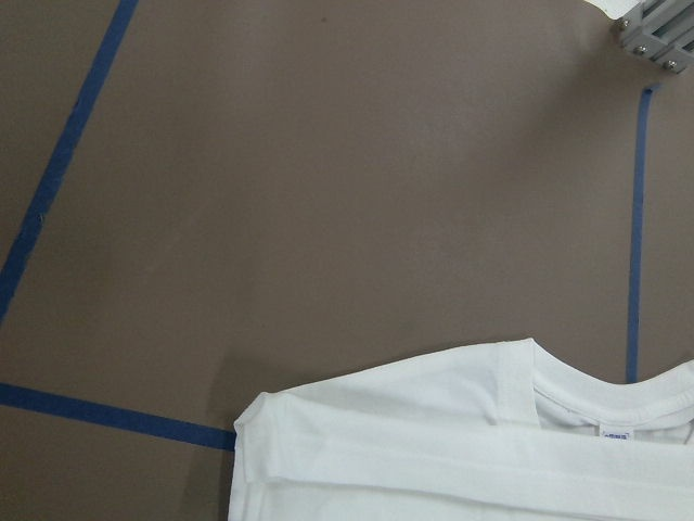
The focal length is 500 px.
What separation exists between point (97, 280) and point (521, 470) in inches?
10.91

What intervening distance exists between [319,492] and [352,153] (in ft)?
0.689

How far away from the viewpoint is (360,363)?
30.6 centimetres

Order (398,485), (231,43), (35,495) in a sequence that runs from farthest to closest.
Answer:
(231,43), (398,485), (35,495)

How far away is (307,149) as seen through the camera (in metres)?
0.329

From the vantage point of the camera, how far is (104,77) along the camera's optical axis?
0.301 metres

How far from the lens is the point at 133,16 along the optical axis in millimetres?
315

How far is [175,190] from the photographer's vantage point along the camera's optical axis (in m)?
0.298

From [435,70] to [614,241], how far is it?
18.8 centimetres

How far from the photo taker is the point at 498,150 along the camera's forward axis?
0.374 metres

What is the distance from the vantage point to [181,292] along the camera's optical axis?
286mm

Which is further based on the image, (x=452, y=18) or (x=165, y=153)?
(x=452, y=18)

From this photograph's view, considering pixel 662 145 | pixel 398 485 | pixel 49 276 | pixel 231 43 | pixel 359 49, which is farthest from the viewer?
pixel 662 145

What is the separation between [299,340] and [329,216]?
0.265ft

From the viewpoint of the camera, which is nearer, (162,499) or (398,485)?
(162,499)

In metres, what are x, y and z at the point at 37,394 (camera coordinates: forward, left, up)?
(0.254, 0.157, -0.066)

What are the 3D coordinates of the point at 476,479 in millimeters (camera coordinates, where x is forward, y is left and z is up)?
(308, -79, -132)

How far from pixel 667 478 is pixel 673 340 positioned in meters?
0.100

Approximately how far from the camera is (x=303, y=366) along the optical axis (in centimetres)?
29.6

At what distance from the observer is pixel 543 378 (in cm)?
33.9

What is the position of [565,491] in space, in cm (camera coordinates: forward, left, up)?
(32.3, -14.0, -14.6)

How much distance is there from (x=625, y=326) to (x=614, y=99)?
19.1cm
